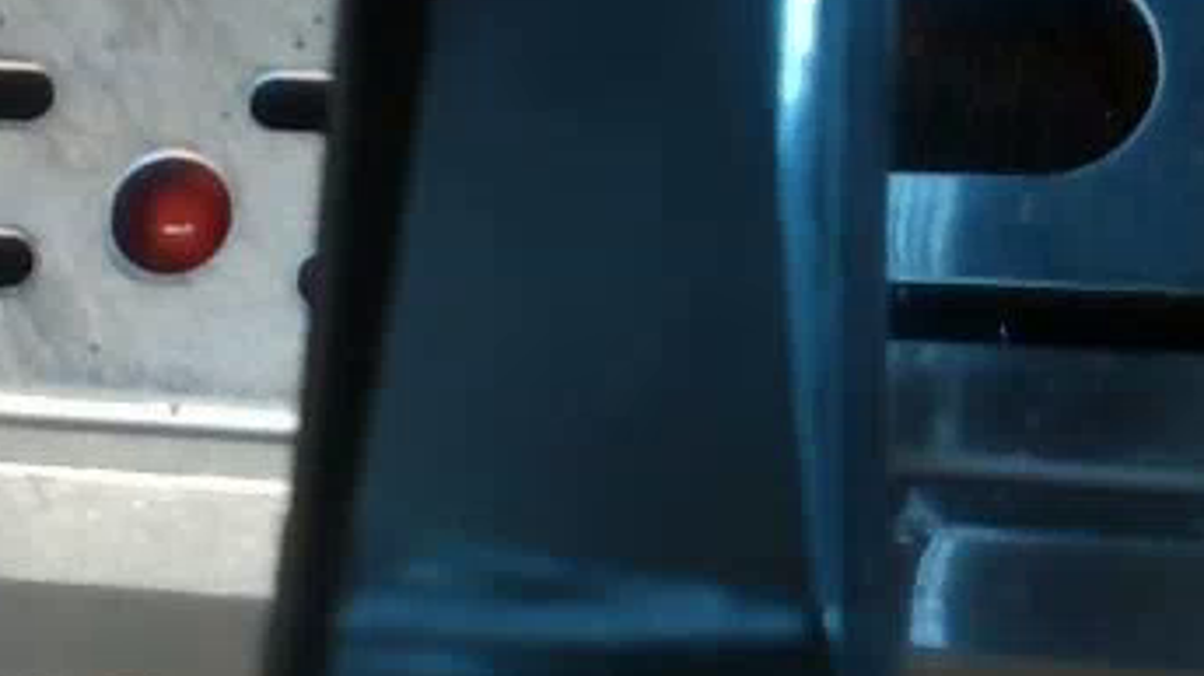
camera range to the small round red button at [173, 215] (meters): 0.190
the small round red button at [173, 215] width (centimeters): 1.1
